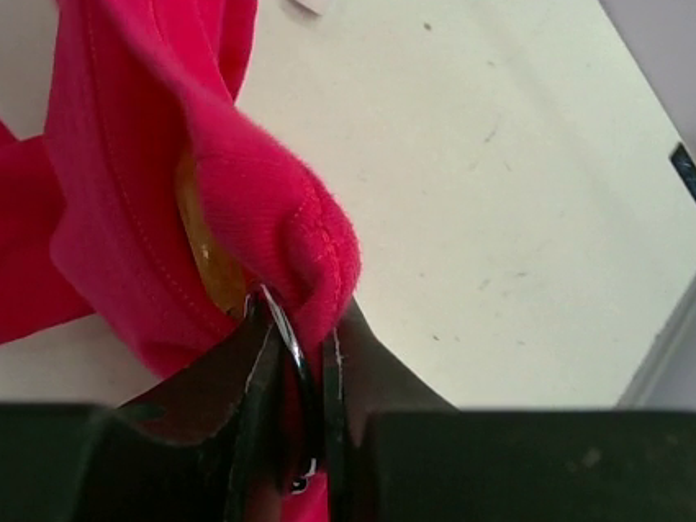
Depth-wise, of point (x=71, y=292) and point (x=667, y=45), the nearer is point (x=71, y=292).
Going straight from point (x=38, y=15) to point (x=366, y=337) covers 0.392 m.
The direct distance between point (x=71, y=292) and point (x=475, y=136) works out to 0.359 m.
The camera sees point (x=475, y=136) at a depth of 0.565 m.
